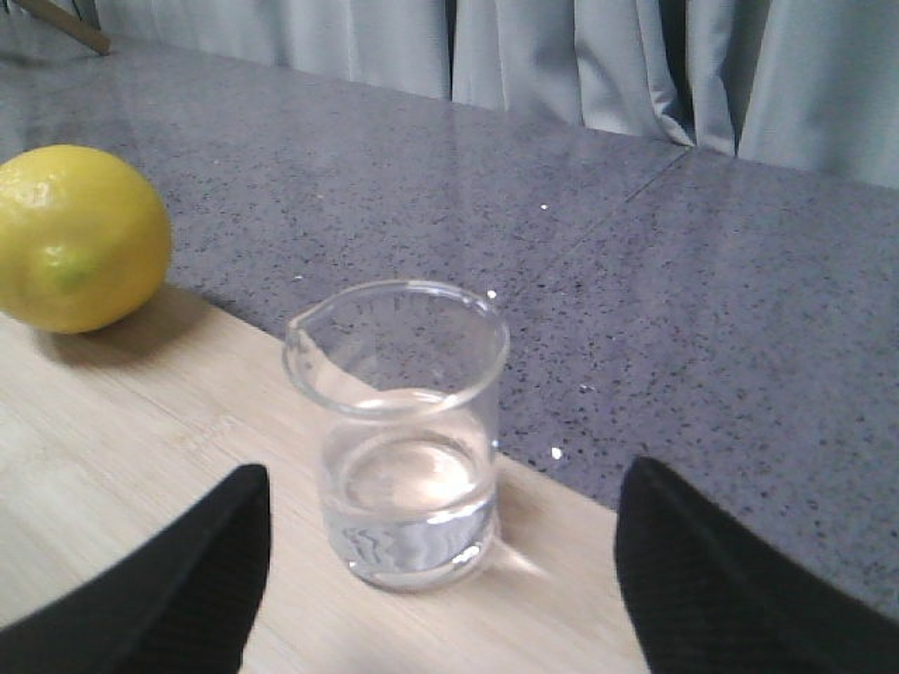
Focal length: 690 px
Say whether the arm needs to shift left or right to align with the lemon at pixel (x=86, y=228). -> left
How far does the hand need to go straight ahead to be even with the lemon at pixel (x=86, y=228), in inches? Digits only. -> 4.6
